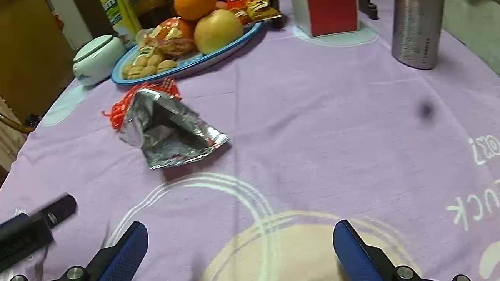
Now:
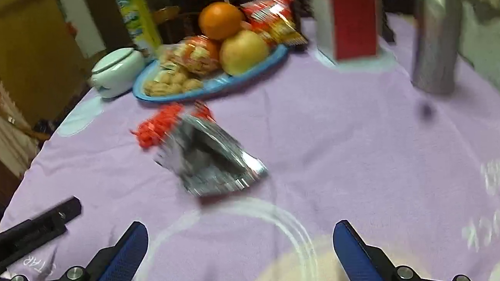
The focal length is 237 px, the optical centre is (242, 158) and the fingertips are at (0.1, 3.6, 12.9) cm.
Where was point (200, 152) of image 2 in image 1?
[165, 128]
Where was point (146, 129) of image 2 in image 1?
[118, 110]
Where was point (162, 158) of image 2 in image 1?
[125, 135]
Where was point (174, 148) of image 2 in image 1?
[134, 123]
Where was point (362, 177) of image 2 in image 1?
[334, 149]
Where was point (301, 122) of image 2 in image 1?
[272, 96]
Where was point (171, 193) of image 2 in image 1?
[139, 171]
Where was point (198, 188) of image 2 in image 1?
[161, 163]
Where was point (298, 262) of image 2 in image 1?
[258, 237]
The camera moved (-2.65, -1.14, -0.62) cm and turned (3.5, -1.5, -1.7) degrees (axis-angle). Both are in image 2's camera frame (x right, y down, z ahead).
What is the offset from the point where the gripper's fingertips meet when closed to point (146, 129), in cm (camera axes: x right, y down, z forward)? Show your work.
Same point in image 1: (118, 110)
Lens distortion: too large to triangulate
Estimated depth ≈ 28.7 cm
Right of the camera ≈ -12.4 cm
Down from the camera ≈ -3.7 cm
Offset = (right, down, depth) − fingertips = (-12.4, -3.7, 28.7) − (0.1, 3.6, 12.9) = (-12.5, -7.3, 15.8) cm
Between the fingers? no
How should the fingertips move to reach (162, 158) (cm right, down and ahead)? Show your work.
Same point in image 1: (125, 135)
Lens distortion: too large to triangulate
Estimated depth ≈ 20.3 cm
Right of the camera ≈ -7.2 cm
Down from the camera ≈ 0.0 cm
Offset = (right, down, depth) − fingertips = (-7.2, 0.0, 20.3) − (0.1, 3.6, 12.9) = (-7.3, -3.6, 7.4) cm
Between the fingers? no
